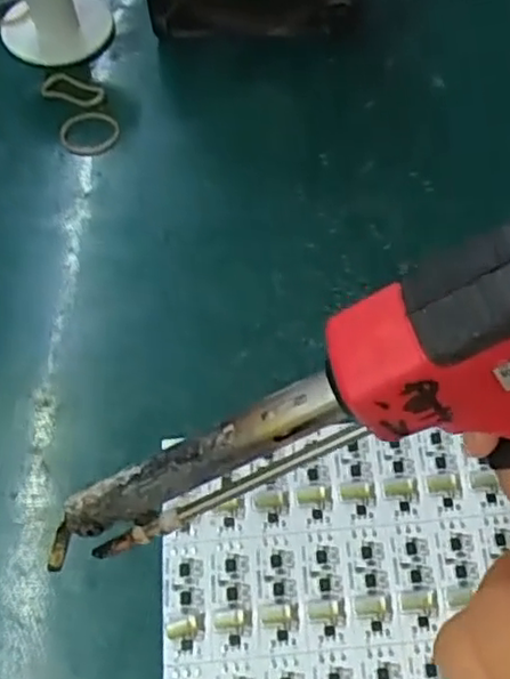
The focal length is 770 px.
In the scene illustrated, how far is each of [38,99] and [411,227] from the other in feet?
0.718

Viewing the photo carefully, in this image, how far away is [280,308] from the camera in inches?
14.46

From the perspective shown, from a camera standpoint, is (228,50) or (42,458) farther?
(228,50)

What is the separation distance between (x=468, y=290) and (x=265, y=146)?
28.0cm

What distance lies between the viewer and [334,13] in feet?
1.505

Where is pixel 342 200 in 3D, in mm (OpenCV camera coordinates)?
(47, -73, 408)

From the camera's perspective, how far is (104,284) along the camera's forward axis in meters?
0.379

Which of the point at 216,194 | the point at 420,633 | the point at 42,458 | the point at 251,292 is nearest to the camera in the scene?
the point at 420,633

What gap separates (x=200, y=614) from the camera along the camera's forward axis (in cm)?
29.0

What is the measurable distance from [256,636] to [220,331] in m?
0.141

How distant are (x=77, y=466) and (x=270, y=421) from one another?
0.537 feet

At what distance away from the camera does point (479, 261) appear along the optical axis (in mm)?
167

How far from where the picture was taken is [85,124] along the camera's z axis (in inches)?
17.18

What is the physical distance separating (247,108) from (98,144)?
0.279 feet

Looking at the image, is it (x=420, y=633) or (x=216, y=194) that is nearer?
(x=420, y=633)

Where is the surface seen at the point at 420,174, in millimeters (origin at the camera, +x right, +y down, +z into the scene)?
(89, -88, 412)

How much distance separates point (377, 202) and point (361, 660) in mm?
231

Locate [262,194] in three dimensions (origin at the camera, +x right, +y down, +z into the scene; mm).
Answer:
(5, -76, 411)

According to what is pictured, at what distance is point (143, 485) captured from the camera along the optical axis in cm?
20.1

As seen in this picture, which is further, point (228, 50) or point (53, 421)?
point (228, 50)

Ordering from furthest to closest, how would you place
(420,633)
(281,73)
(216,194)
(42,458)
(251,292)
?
(281,73)
(216,194)
(251,292)
(42,458)
(420,633)

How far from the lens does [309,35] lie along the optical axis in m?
0.465

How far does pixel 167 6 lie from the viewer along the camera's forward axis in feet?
1.539
